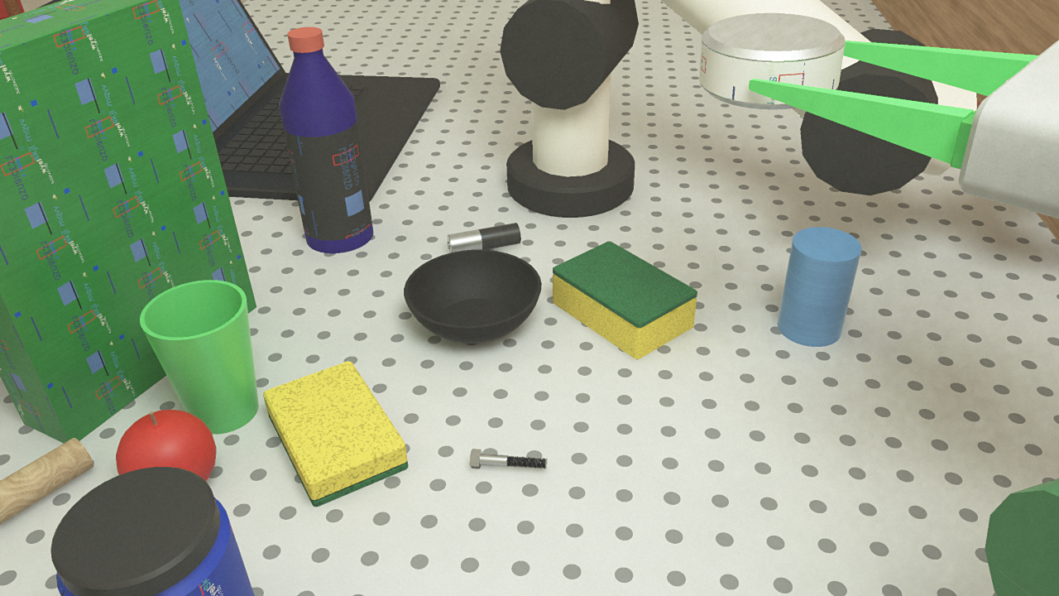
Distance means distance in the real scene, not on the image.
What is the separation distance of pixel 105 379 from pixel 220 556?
0.945 ft

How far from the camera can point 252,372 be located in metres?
0.639

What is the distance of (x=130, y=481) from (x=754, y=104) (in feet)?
1.319

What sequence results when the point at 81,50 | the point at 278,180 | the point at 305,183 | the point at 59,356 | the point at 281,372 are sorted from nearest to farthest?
the point at 81,50 → the point at 59,356 → the point at 281,372 → the point at 305,183 → the point at 278,180

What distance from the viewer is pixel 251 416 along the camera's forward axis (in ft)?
2.141

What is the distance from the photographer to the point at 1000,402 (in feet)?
2.138

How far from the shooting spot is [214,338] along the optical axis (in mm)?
585

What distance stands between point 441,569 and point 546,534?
0.071 metres

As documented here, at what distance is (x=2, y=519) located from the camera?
56.6 centimetres

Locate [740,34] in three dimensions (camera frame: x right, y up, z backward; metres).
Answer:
(0.128, 0.160, -0.520)

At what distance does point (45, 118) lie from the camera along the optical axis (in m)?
0.549

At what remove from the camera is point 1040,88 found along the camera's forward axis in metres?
0.404

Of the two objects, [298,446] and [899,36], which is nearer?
[298,446]

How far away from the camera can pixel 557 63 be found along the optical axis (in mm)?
808

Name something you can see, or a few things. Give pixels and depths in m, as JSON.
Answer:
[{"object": "sponge", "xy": [624, 299], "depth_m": 0.705}, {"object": "battery", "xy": [485, 238], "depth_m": 0.831}]

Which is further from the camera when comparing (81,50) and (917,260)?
(917,260)

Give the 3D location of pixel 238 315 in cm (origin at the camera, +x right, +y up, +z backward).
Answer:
(-20.3, -1.2, -59.7)

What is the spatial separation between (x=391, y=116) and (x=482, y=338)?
49.4 centimetres
